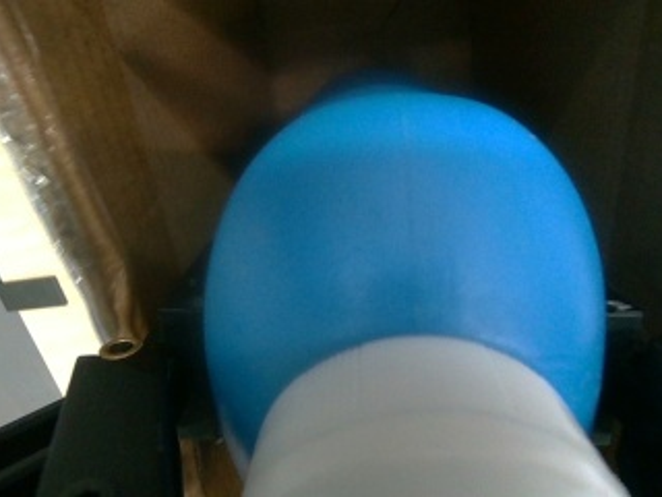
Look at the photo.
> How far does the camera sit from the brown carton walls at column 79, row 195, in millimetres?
59 mm.
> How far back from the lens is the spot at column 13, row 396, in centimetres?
I'd say 123.9 cm.
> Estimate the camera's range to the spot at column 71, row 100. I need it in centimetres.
Around 6.3 cm.
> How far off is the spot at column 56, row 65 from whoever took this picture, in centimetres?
6.4 cm from the camera.
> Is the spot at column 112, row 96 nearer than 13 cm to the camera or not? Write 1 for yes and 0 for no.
1
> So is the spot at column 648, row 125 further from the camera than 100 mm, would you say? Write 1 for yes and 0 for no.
0
